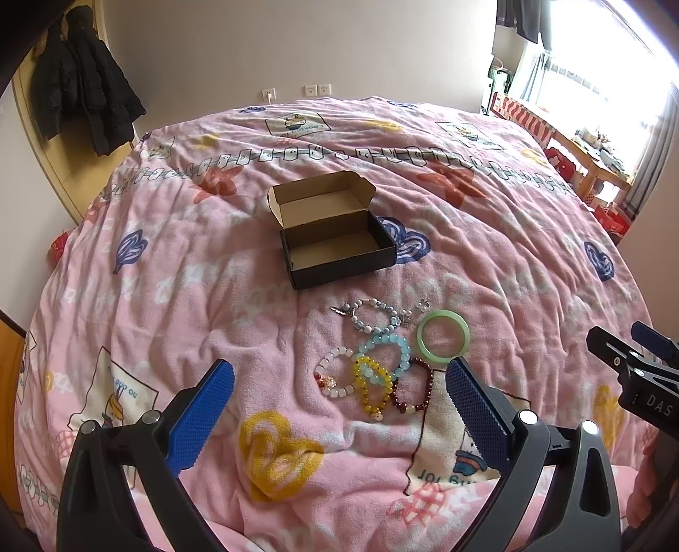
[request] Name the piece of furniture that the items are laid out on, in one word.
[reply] Bed
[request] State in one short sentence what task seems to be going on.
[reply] Bracelets seem to be getting packed into or taken out of a small box.
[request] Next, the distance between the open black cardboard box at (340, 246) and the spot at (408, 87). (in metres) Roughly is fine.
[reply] 1.71
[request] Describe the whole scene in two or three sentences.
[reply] An open, empty black box with a brown interior sits on a pink patterned blanket, with several beaded bracelets and a pale green bangle in front of it. Black grippers with blue pads reach in from the bottom of the view, and part of another device and a hand show at the right edge. Dark jackets hang at the upper left, and a bright window is at the upper right.
